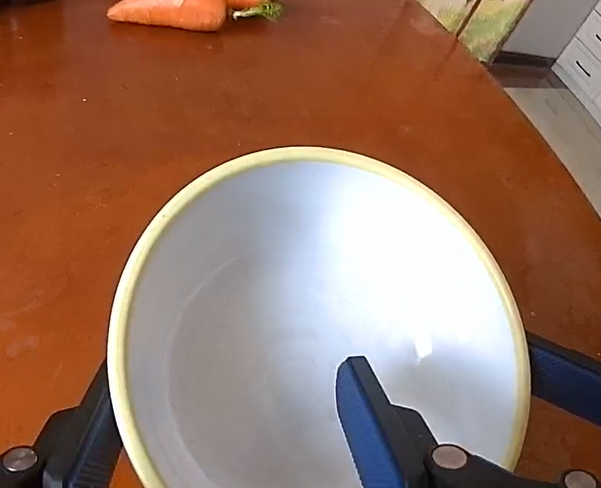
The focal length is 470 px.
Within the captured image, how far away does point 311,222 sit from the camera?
0.455ft

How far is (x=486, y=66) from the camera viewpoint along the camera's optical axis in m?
2.251

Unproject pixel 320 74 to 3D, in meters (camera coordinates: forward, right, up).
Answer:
(0.345, 0.018, 0.131)

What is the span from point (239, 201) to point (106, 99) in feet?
0.622

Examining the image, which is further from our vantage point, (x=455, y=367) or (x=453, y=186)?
(x=453, y=186)

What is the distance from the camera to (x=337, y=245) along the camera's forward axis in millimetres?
144

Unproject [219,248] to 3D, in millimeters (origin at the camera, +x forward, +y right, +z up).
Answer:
(125, -22, -1)

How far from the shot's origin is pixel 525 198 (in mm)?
352

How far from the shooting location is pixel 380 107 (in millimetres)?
347

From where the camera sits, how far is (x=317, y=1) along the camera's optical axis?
422 mm

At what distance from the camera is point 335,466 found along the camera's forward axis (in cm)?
12.5

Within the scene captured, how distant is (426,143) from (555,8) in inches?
100.70

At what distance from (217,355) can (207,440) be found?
0.024 metres

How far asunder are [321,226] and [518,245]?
23.4cm

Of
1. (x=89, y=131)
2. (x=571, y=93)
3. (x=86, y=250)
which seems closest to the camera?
(x=86, y=250)

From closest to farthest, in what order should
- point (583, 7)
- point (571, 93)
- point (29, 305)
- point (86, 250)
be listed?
point (29, 305), point (86, 250), point (583, 7), point (571, 93)

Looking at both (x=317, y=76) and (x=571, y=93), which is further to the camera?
(x=571, y=93)

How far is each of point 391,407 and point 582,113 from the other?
125.45 inches

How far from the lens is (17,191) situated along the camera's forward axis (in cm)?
20.8

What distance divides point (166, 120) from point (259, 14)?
12.8cm

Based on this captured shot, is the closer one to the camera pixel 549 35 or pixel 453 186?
pixel 453 186

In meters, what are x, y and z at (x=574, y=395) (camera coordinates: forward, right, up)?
(0.121, 0.086, -0.046)

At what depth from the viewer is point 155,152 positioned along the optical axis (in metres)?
0.250
